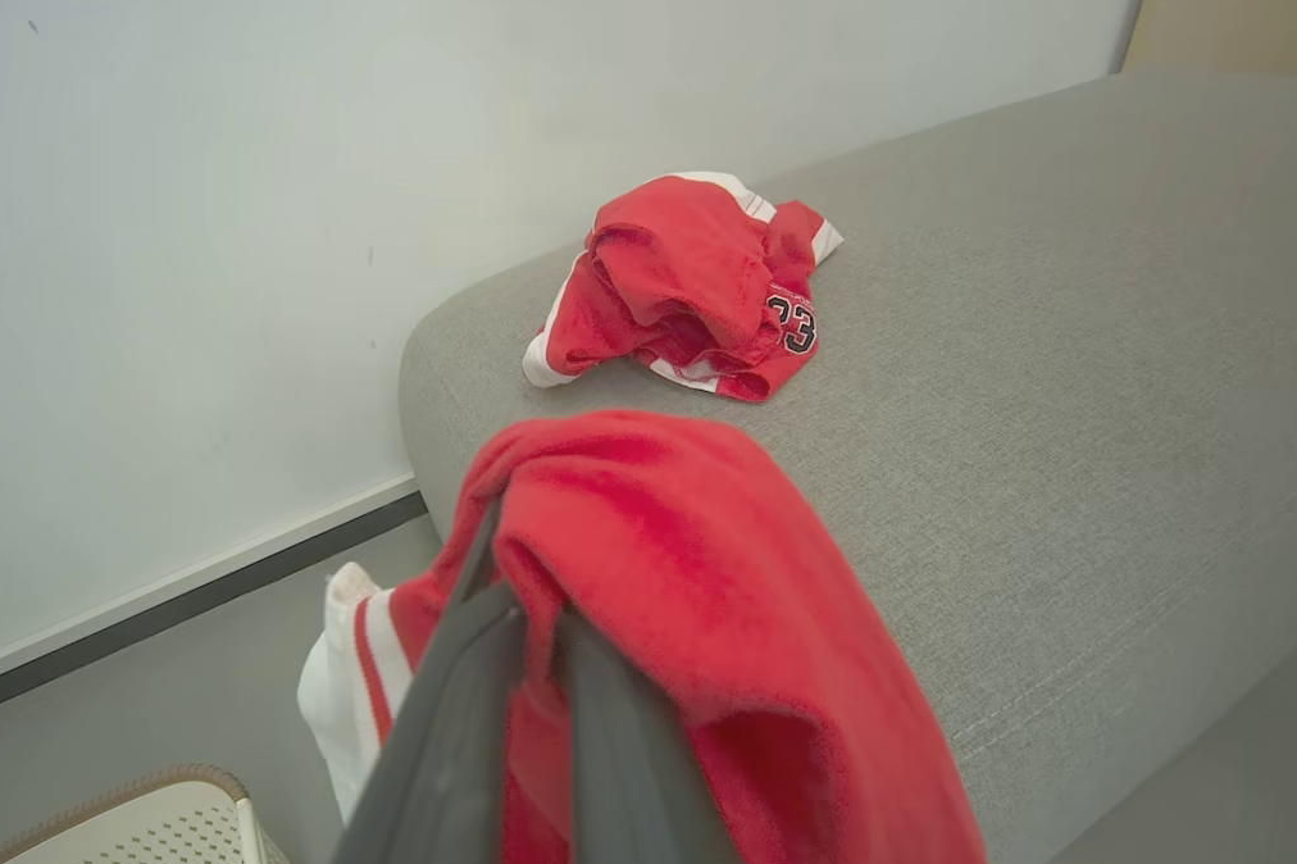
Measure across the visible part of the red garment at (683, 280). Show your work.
True size ≈ 11.5 cm
Endpoints: (676, 382), (692, 172)
Size in the image = sqrt((692 - 676)^2 + (382 - 172)^2) = 211 px
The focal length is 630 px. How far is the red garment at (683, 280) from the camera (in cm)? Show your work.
Distance from the camera = focal length * true size / size in the image = 630 * 11.5 / 211 = 34.3 cm
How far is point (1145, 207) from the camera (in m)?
0.393
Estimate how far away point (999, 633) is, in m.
0.248
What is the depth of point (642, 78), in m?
0.669
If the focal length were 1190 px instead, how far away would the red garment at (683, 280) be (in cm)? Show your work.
Distance from the camera = focal length * true size / size in the image = 1190 * 11.5 / 211 = 64.9 cm
